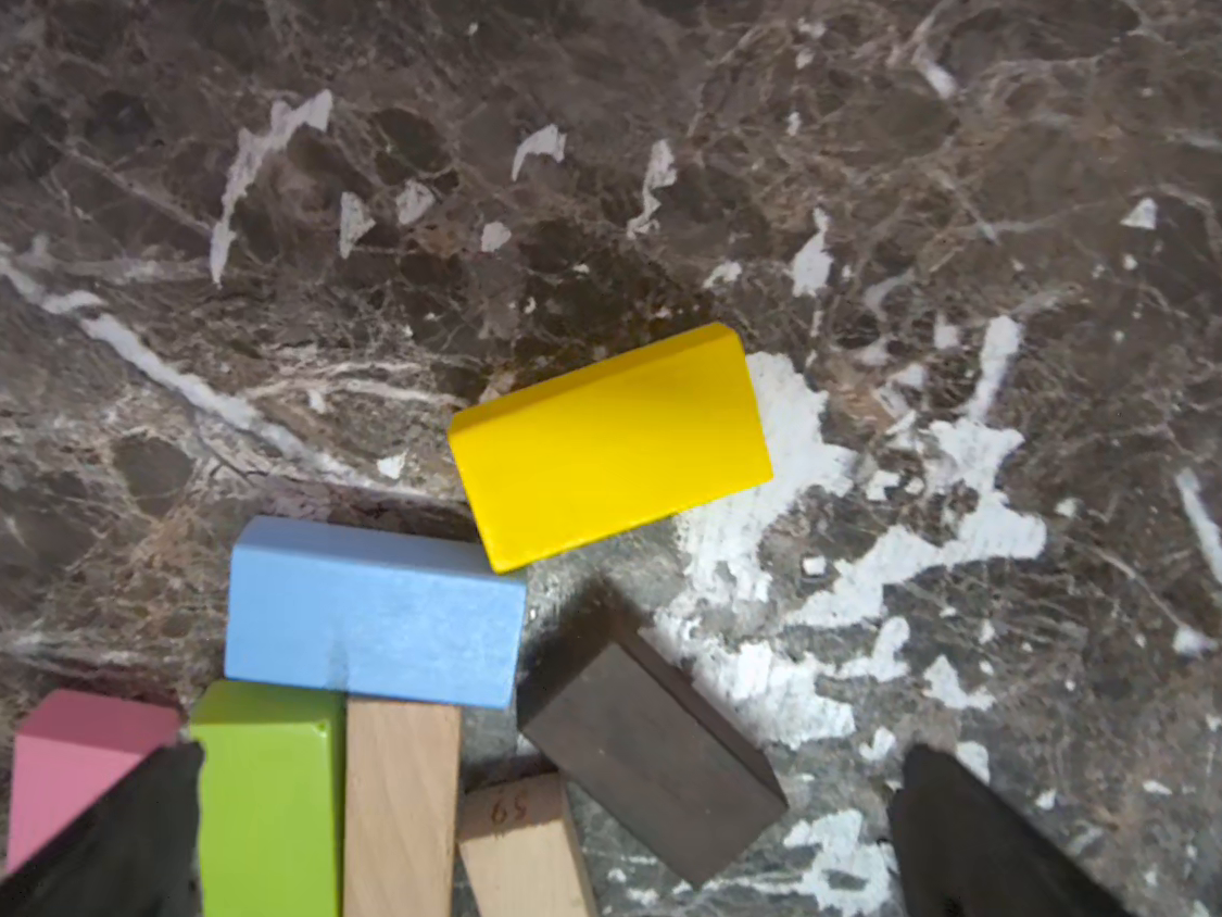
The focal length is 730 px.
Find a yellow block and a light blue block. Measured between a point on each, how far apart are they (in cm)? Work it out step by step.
Yellow block: pixel (632, 439), depth ≈ 14.5 cm
Light blue block: pixel (365, 611), depth ≈ 15.0 cm
Offset in the image plane ≈ 6.4 cm
Depth offset = 15.0 - 14.5 = 0.5 cm
Distance = sqrt(offset in the image plane^2 + depth offset^2) = sqrt(6.4^2 + 0.5^2) = 6.4 cm
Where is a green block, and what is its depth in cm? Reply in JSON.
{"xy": [271, 733], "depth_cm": 15.6}
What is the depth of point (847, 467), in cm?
16.4
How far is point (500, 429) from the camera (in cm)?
14.4
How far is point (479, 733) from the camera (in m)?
0.174
